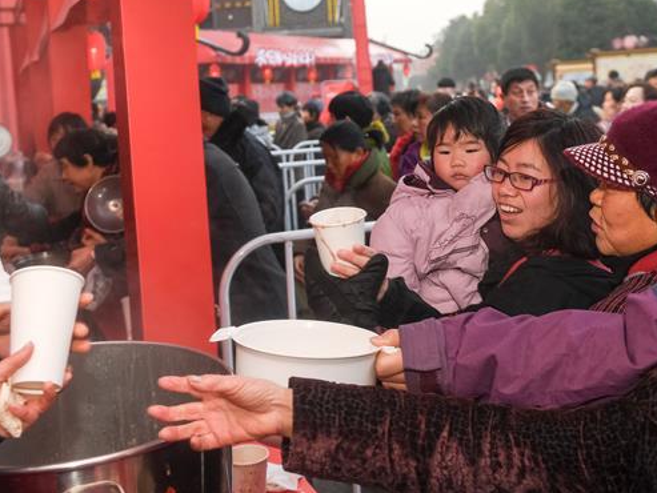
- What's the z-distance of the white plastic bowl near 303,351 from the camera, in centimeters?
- 113.4 cm
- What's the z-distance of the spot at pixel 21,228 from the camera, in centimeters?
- 268.2 cm
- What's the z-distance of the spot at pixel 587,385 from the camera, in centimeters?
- 103.1 cm
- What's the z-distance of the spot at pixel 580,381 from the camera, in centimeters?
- 103.6 cm
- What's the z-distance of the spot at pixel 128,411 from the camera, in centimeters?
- 119.8 cm
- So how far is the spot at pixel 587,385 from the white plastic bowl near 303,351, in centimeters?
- 34.6 cm
